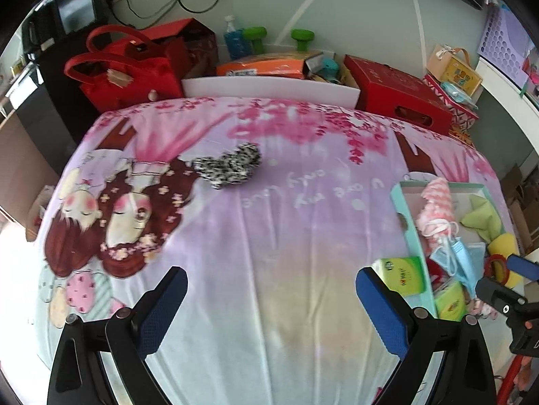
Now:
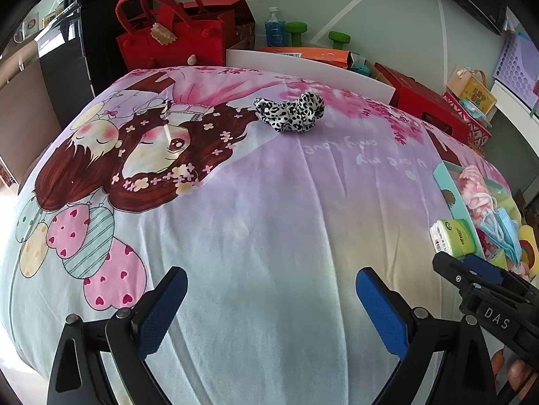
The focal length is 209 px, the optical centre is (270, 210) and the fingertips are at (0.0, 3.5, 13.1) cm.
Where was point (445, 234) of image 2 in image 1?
[383, 276]
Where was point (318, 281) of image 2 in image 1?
[246, 326]
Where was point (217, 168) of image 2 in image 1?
[172, 234]
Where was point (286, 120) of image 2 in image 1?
[222, 180]
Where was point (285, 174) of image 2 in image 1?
[222, 236]
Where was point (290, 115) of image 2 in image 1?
[225, 174]
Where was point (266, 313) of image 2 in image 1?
[210, 347]
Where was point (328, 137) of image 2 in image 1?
[269, 180]
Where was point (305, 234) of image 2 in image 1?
[236, 289]
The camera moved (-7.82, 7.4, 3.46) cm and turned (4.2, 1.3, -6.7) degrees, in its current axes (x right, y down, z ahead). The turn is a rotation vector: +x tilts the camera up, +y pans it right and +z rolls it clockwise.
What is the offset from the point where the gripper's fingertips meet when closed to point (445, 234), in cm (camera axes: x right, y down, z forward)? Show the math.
Same point in image 1: (383, 276)
Lens distortion: too large to triangulate
Depth ≈ 16.3 cm
Right of the camera ≈ 18.6 cm
Down from the camera ≈ 2.6 cm
From the fingertips = (right, down, depth) - fingertips = (18.6, 2.6, 16.3) - (0.0, 3.5, 13.1) = (18.6, -0.9, 3.2) cm
Between the fingers? no
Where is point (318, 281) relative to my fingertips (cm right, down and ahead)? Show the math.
Same point in image 1: (246, 326)
Lens distortion: too large to triangulate
Depth ≈ 14.4 cm
Right of the camera ≈ 3.5 cm
Down from the camera ≈ 5.2 cm
From the fingertips = (right, down, depth) - fingertips = (3.5, 5.2, 14.4) - (0.0, 3.5, 13.1) = (3.5, 1.7, 1.3) cm
Between the fingers? no
